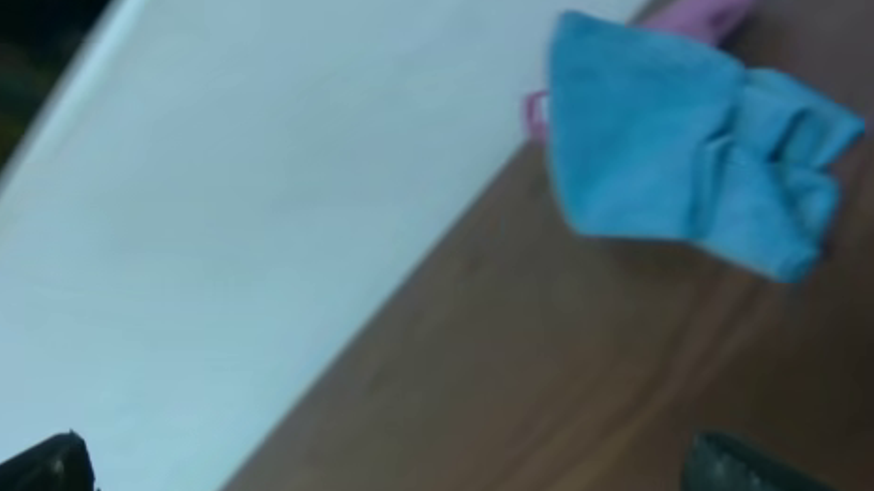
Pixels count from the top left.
(1) For a two-finger grasp, how wide is the cloth near (x=698, y=139) (cm)?
Solution: 16.4 cm, roughly.
